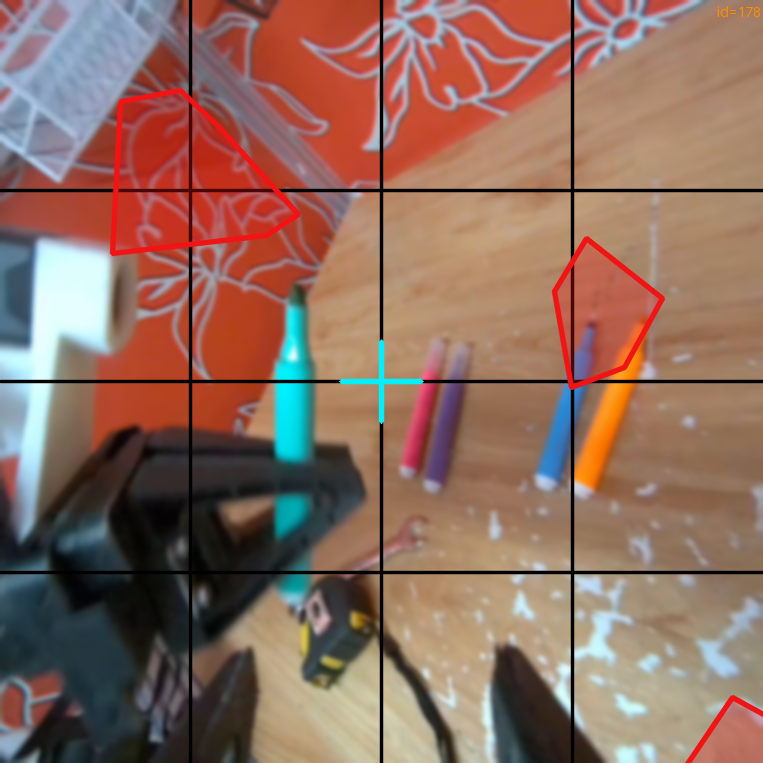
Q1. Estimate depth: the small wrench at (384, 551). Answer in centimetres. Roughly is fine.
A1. Approximately 39 centimetres

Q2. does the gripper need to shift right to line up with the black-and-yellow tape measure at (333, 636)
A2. No

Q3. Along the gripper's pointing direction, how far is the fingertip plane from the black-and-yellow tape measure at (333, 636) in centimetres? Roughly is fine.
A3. Approximately 18 centimetres

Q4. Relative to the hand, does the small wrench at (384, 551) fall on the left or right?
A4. Right

